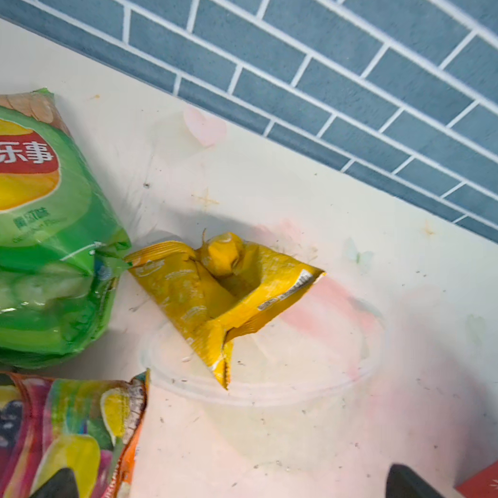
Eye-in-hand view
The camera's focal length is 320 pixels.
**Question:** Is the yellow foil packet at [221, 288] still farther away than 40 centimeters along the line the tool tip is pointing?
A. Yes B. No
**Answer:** B

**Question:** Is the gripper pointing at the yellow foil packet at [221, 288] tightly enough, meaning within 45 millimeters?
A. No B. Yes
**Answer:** B

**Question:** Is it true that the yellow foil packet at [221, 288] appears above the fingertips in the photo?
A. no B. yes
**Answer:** B

